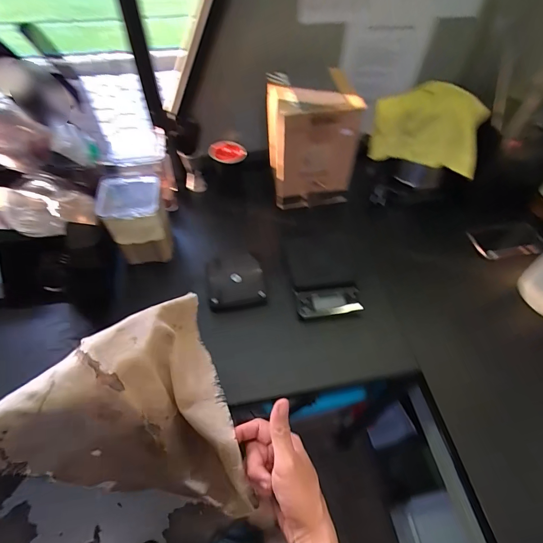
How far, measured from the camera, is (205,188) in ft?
2.964

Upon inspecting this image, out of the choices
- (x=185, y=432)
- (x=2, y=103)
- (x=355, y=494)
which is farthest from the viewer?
(x=355, y=494)

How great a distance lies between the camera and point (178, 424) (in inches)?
16.47

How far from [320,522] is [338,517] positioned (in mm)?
1135

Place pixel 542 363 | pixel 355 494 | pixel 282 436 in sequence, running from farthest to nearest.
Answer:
pixel 355 494 → pixel 542 363 → pixel 282 436

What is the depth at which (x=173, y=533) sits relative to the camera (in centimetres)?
122.4

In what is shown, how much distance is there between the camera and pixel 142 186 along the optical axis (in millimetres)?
687

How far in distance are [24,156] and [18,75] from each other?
0.111 meters

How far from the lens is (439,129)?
768 mm

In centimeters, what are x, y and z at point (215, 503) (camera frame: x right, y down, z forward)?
(-7.6, 31.5, 46.8)

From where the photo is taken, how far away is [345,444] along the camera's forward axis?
4.387 ft

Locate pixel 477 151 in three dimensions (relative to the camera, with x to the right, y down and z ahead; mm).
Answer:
(477, -279, 799)

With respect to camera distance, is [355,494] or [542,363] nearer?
[542,363]

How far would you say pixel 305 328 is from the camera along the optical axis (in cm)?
68.7

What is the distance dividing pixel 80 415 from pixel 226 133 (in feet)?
2.768

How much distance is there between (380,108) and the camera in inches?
29.30

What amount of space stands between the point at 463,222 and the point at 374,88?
1.435 feet

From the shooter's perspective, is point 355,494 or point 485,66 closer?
point 485,66

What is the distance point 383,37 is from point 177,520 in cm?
163.4

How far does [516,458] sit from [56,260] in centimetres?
88.8

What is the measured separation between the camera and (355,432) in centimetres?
134.0

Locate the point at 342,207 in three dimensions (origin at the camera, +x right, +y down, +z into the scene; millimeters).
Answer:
(182, -164, 884)

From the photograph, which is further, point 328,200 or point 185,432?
point 328,200
